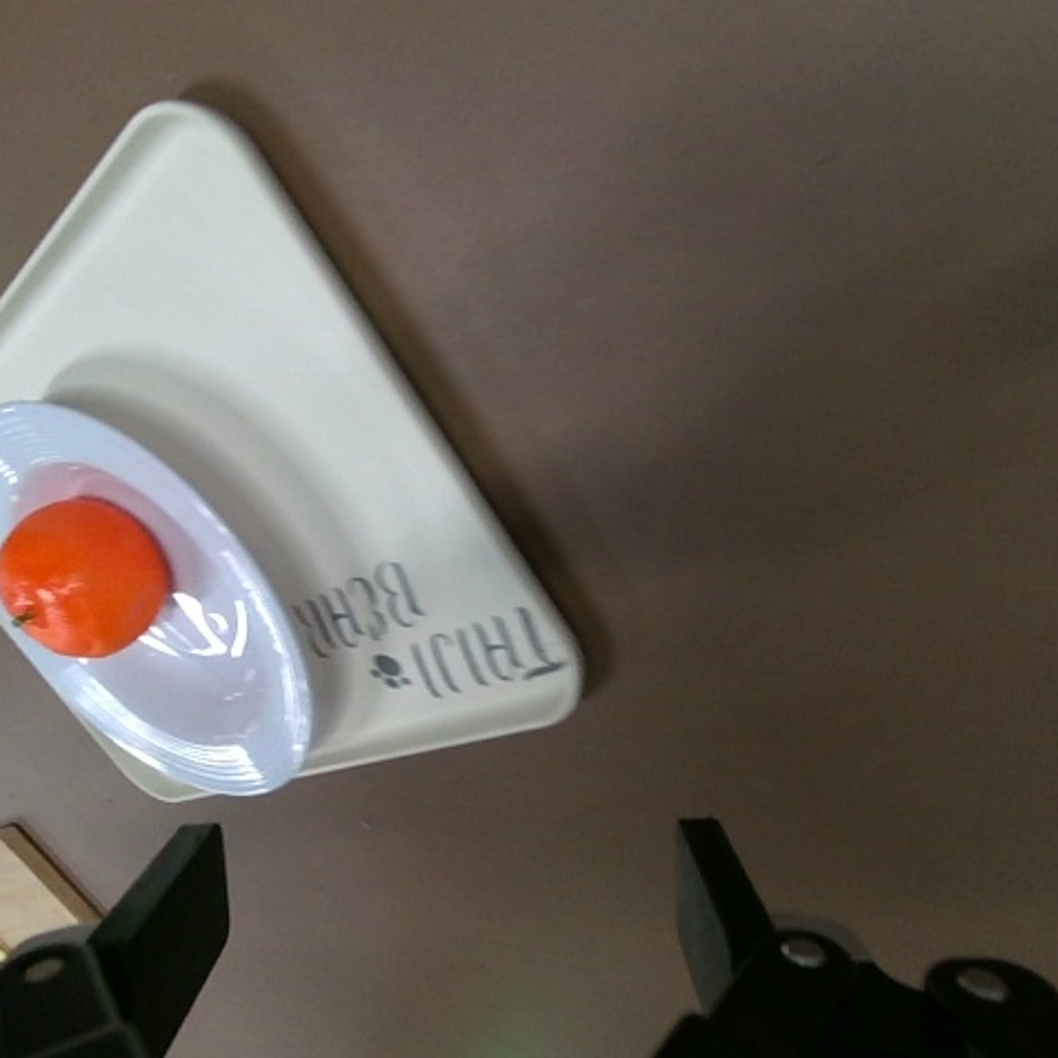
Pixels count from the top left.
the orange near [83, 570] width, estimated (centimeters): 7.3
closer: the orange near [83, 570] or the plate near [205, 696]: orange
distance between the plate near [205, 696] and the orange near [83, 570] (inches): 4.8
